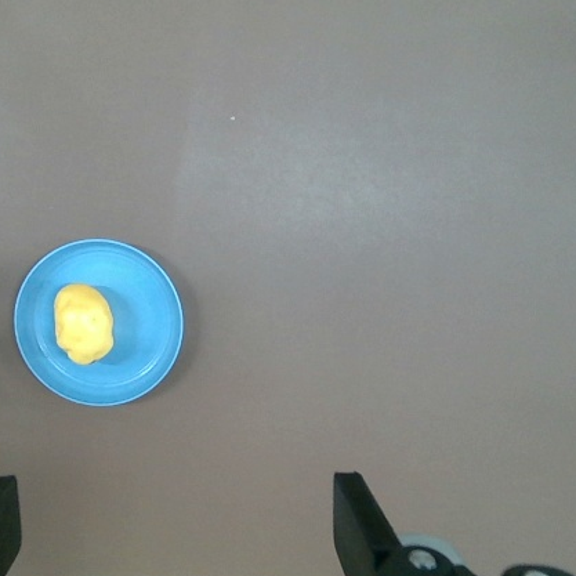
> Relative to the gripper, how far over to the left or right is the yellow potato?
A. left 12.4 cm
B. right 12.4 cm
A
